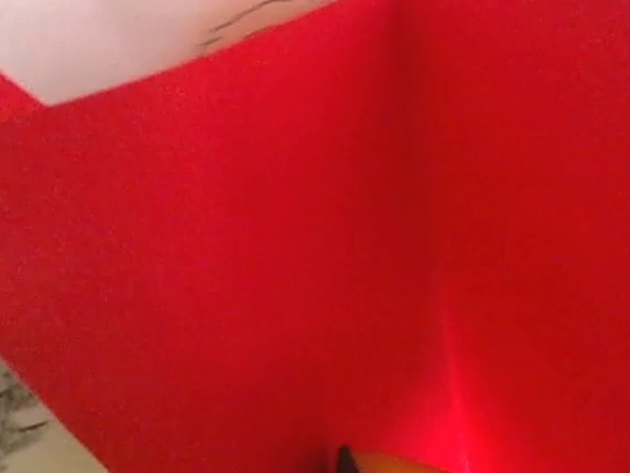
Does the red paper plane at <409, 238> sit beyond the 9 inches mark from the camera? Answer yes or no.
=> no
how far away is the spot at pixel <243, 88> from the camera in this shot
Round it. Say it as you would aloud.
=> three inches
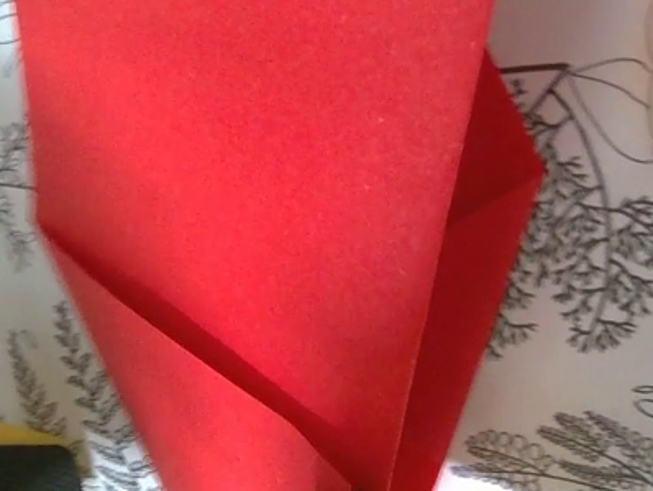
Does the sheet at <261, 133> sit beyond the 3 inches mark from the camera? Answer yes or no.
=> yes
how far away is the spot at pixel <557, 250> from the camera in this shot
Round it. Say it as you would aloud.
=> four inches
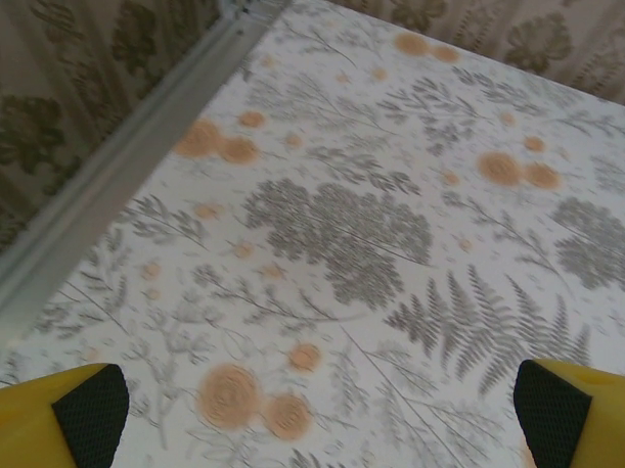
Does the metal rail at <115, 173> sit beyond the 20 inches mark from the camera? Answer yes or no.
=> no
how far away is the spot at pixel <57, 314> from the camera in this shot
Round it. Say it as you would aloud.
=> eleven inches
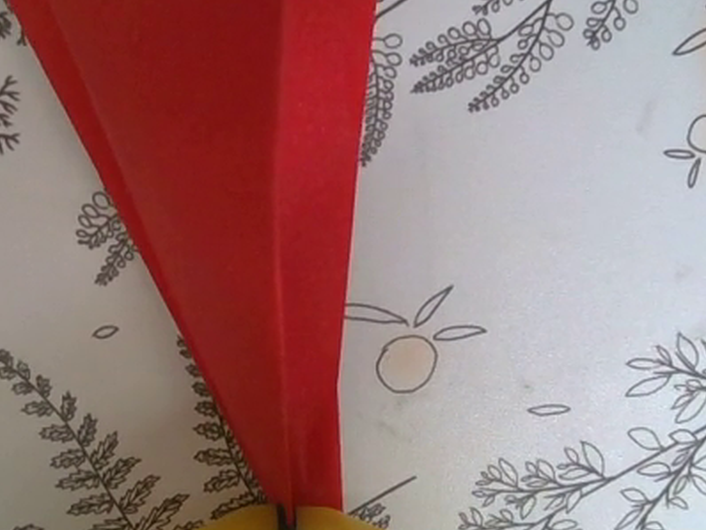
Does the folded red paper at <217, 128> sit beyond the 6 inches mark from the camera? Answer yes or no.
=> no
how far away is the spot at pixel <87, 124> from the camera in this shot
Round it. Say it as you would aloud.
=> three inches
